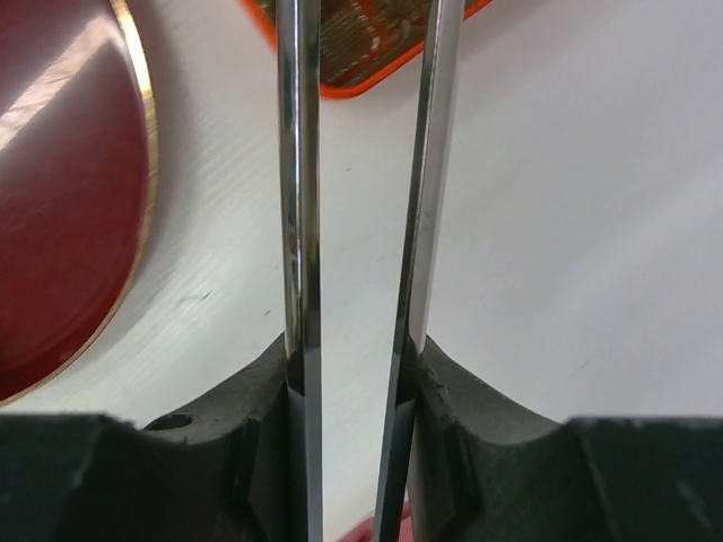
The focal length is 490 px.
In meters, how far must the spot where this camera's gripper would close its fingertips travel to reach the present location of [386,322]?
0.14

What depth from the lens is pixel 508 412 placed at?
0.256 feet

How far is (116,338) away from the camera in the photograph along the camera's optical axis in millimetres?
270

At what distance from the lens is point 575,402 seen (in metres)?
0.32

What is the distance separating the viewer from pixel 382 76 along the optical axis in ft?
0.63

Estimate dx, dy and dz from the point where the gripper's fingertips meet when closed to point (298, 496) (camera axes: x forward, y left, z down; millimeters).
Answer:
(-46, 11, 31)

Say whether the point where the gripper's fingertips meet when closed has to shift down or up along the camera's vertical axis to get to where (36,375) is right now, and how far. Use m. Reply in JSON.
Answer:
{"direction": "down", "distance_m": 0.037}

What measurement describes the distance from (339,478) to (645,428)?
0.31 m

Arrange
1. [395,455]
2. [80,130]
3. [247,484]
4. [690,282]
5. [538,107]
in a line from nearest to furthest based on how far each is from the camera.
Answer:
1. [247,484]
2. [395,455]
3. [80,130]
4. [538,107]
5. [690,282]

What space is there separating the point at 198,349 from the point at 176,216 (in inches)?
3.05

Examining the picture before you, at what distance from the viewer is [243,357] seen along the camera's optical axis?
0.28m

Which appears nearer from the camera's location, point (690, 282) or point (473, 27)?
point (473, 27)

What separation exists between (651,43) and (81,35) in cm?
28.2

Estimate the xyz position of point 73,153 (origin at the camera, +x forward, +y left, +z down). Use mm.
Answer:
(236, 140, -58)

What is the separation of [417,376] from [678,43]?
0.26m

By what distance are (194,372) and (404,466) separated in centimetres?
20.6

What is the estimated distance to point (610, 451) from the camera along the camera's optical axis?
0.03 m

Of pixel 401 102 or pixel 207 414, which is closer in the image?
pixel 207 414

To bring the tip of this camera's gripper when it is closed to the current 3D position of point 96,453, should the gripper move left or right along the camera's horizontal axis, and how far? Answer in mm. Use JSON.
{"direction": "left", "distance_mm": 16}

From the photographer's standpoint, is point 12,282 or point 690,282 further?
point 690,282

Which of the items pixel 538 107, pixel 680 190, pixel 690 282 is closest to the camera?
pixel 538 107

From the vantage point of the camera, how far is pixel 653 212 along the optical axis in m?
0.29

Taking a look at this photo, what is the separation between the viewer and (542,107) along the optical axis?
25.9cm

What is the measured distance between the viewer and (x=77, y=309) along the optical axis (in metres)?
0.26

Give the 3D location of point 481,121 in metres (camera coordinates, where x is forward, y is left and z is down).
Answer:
(0.257, -0.063, -0.079)

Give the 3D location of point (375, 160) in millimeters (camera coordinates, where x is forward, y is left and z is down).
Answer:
(257, -7, -58)

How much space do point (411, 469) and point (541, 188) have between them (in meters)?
0.21
